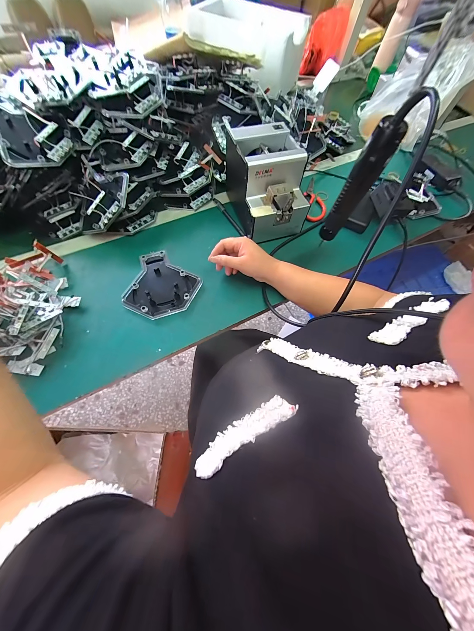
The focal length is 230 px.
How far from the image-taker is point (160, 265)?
475 millimetres

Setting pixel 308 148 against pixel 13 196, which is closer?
pixel 13 196

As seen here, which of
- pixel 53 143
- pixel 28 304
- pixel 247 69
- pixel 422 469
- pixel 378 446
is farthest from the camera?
pixel 247 69

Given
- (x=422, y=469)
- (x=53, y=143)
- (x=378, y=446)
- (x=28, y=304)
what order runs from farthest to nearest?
(x=53, y=143) > (x=28, y=304) > (x=378, y=446) > (x=422, y=469)

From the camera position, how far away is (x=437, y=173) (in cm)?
65.0

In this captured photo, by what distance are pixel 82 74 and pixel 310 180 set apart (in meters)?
0.560

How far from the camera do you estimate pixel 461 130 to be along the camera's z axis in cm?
87.4

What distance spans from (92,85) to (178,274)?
1.368ft

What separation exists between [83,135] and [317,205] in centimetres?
55.2

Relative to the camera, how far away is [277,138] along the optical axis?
47.1 cm

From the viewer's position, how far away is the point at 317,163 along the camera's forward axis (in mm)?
667

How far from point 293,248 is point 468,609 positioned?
0.518 metres

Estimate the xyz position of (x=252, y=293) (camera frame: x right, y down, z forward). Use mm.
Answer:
(32, -45, 466)

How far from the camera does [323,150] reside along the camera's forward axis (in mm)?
649

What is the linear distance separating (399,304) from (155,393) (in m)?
1.025

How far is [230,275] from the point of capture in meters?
0.472

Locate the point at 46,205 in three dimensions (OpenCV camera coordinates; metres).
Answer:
(-0.423, -0.246, 0.507)

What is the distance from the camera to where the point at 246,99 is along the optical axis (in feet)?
1.876

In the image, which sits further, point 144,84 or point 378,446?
point 144,84

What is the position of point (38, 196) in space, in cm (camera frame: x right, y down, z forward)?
(-41.3, -24.7, 47.3)

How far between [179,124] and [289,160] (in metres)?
0.335

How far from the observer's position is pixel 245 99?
0.569 meters
